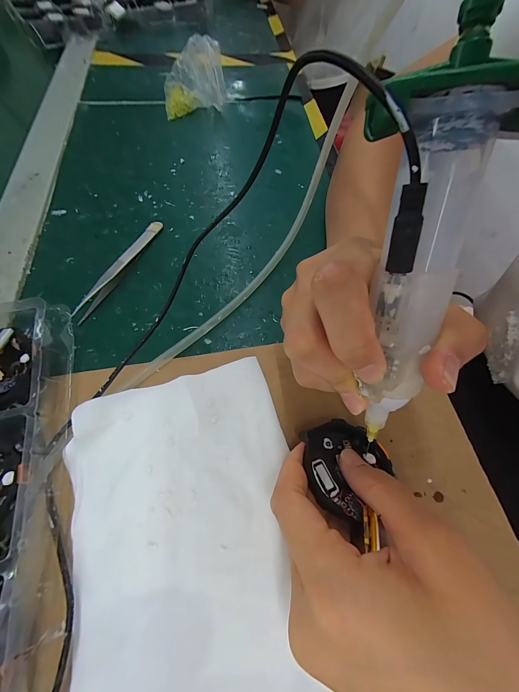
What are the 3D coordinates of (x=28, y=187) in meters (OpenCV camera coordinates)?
(-0.220, -0.151, 0.263)

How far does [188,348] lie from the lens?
19.9 centimetres

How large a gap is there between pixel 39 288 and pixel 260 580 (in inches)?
9.99

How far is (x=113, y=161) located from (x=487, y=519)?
432 millimetres

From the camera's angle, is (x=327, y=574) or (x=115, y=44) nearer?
(x=327, y=574)

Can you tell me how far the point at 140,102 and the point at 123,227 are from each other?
22.2cm

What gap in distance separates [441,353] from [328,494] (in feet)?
0.280

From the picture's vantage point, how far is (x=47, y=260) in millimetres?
232

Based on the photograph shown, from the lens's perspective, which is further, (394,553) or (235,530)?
(235,530)

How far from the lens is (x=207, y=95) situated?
0.338 meters

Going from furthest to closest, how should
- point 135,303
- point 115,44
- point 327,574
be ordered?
point 115,44 → point 135,303 → point 327,574

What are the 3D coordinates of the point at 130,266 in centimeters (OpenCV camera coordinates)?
(-10.8, -6.6, 22.9)

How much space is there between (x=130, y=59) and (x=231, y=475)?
57.6 centimetres

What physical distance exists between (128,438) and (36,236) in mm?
207

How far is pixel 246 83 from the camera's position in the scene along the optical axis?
1.254ft

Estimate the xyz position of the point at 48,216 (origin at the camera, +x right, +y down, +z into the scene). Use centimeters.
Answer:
(-19.6, -12.0, 25.5)

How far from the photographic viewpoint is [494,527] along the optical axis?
15.4 cm

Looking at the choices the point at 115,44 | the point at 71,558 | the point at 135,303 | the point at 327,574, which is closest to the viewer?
the point at 327,574

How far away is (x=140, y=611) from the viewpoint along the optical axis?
0.431 ft

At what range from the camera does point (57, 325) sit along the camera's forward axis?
0.186 m

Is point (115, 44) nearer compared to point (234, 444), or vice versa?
point (234, 444)

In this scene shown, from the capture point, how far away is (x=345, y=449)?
0.154 m

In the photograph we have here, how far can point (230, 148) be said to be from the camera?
1.041 feet
